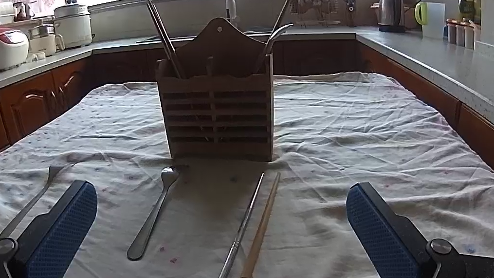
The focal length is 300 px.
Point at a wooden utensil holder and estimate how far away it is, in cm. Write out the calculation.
Pixel: (214, 116)
Edge pixels: (162, 113), (272, 107)
Span in the image = sqrt((272 - 162)**2 + (113 - 107)**2) = 110 px
Real span ~ 14.4 cm
Depth = focal length * real span / span in the image = 300 * 14.4 / 110 = 39.3 cm
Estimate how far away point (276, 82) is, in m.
0.70
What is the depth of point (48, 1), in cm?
203.8
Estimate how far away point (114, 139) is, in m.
0.48
